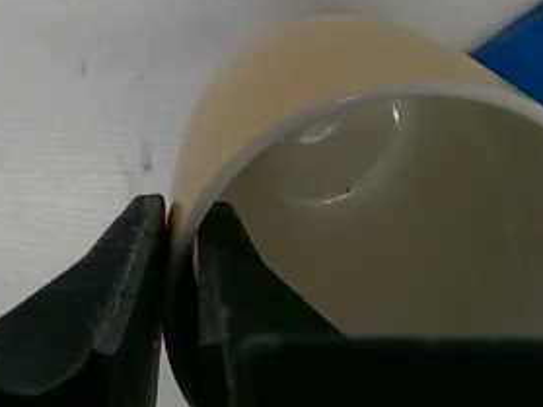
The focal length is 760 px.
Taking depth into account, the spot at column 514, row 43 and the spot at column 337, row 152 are 10.0 centimetres apart.
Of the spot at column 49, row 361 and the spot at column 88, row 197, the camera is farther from the spot at column 88, row 197.
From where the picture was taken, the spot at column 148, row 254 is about 11.3 centimetres away.
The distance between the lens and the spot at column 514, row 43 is 27.2 centimetres.
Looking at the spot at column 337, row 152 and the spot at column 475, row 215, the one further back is the spot at column 337, row 152.
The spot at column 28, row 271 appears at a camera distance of 30.1 centimetres.
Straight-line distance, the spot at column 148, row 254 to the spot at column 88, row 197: 18.5 centimetres.
